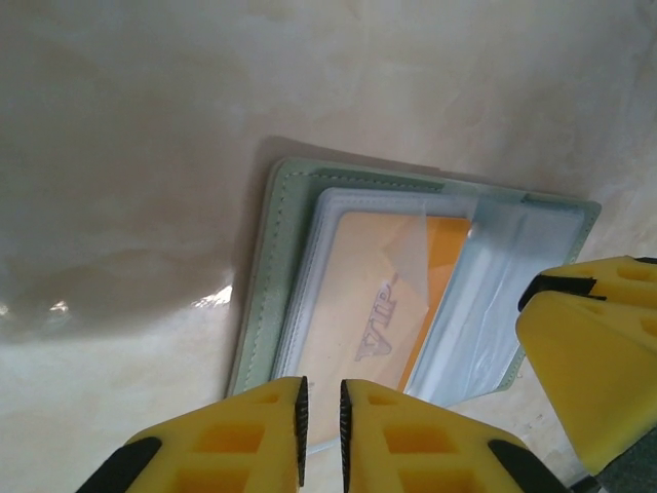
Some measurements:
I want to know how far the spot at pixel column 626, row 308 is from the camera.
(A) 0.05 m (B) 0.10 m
B
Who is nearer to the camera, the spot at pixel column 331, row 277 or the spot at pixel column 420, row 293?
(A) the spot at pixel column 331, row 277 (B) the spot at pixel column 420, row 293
A
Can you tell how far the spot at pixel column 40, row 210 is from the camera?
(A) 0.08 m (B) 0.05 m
A
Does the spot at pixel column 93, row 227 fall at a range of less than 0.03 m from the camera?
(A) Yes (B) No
B
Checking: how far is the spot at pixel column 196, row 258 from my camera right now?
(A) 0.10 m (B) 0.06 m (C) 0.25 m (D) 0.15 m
A
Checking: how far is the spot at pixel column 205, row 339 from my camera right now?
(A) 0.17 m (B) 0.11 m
B
